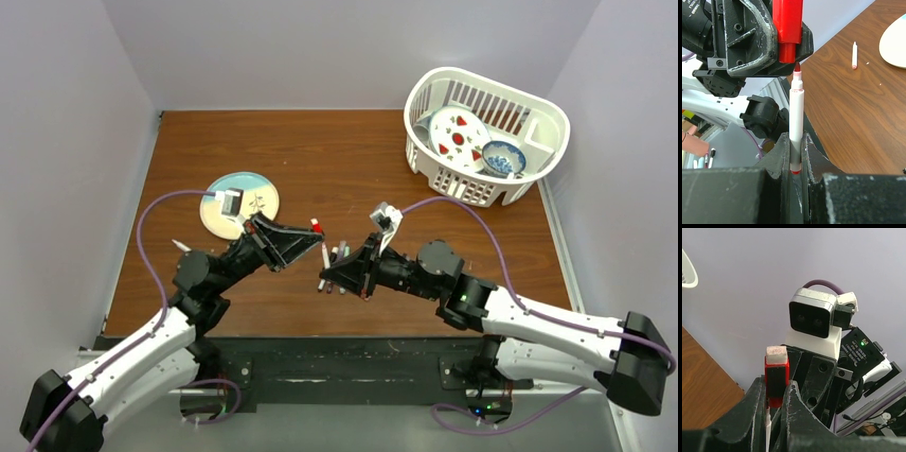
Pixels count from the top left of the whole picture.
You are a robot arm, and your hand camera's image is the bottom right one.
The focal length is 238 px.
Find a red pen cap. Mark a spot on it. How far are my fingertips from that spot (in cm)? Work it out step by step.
Where the fingertips would meet: at (776, 384), depth ≈ 14.8 cm
Red pen cap: at (776, 372), depth ≈ 13.5 cm
Ahead = object depth − fingertip depth = 13.5 − 14.8 = -1.3 cm
Right of the fingertips ≈ 0.1 cm
Down from the fingertips ≈ -0.9 cm
Total distance = √(ahead² + right² + down²) = √((-1.3)² + 0.1² + (-0.9)²) = 1.6 cm
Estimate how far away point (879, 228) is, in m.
0.698
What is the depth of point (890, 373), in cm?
54.5
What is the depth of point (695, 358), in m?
0.690
